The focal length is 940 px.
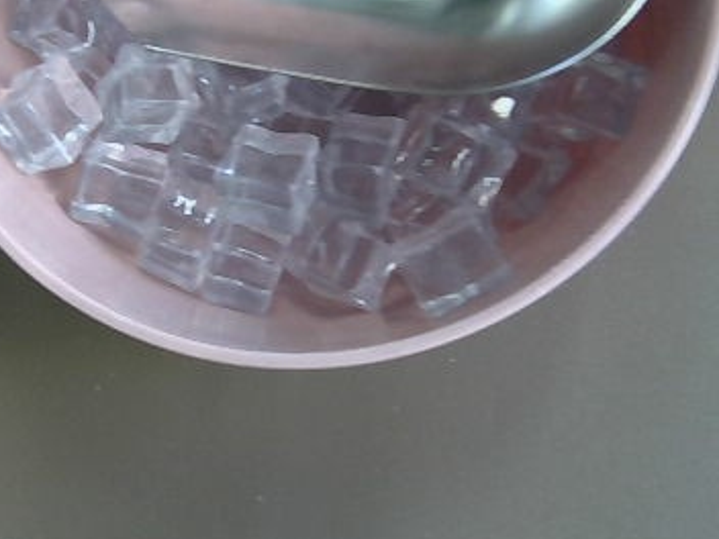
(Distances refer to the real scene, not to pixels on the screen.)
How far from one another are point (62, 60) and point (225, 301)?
83 millimetres

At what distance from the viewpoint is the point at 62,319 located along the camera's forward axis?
0.308 meters

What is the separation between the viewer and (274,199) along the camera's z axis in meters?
0.264

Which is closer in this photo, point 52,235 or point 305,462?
point 52,235

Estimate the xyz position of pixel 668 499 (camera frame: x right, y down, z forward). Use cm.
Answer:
(9.5, 7.1, 30.2)

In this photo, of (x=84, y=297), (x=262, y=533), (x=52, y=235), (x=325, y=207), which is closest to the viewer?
(x=84, y=297)

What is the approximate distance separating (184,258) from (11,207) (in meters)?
0.050

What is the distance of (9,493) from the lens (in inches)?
11.77

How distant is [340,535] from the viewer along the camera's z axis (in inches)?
11.76

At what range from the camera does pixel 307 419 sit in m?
0.304

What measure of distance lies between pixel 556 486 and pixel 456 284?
0.303 feet

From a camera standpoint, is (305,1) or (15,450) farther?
(15,450)

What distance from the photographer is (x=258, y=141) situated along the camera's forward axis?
263 millimetres

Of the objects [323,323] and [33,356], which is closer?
[323,323]

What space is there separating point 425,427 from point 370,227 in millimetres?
76

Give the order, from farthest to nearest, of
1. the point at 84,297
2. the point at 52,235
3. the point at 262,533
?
the point at 262,533 → the point at 52,235 → the point at 84,297

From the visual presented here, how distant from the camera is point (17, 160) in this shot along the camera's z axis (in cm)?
25.4

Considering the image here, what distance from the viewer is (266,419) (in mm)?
304

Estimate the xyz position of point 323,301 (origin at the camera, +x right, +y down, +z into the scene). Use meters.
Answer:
(-0.010, 0.009, 0.265)

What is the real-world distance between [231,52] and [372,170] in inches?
1.95

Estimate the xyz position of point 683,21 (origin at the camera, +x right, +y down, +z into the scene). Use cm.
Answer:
(7.7, -6.0, 23.7)

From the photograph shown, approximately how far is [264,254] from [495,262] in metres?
0.064

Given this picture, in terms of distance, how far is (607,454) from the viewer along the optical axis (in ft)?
0.998
